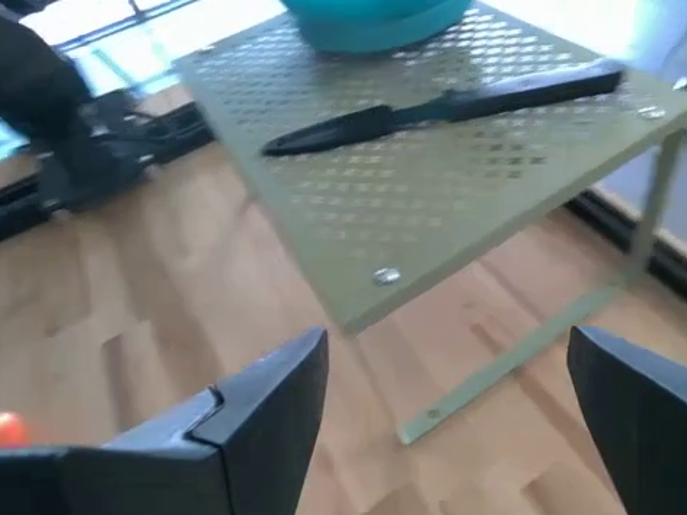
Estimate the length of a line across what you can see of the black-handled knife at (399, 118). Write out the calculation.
Physical size ≈ 21.3 cm
Endpoints: (264, 147), (623, 71)
Size in the image = sqrt((623 - 264)^2 + (147 - 71)^2) = 367 px
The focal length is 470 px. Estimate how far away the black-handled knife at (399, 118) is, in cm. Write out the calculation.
Depth = focal length * physical size / size in the image = 470 * 21.3 / 367 = 27.3 cm
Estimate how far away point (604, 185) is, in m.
0.412
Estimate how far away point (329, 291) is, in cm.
21.5
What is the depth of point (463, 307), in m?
0.376
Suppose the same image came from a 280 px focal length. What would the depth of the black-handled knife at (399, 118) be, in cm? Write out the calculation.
Depth = focal length * physical size / size in the image = 280 * 21.3 / 367 = 16.3 cm
